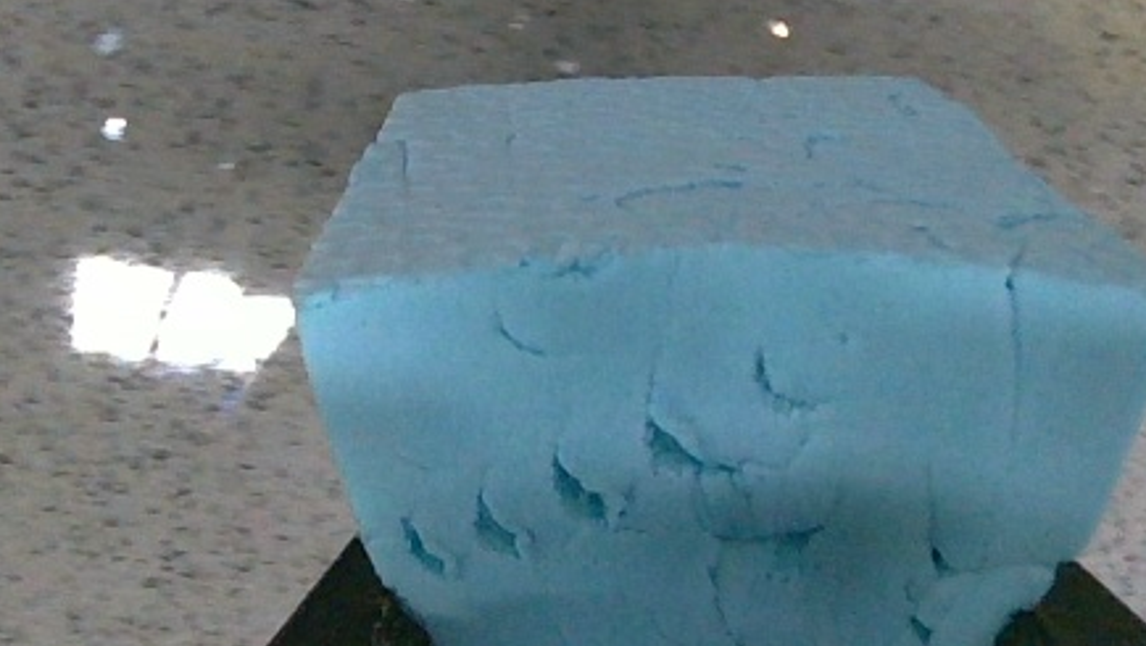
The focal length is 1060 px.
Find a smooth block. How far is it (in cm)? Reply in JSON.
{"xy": [731, 391], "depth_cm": 6.9}
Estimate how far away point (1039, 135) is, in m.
0.242
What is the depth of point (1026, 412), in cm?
7.0
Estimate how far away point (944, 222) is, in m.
0.072
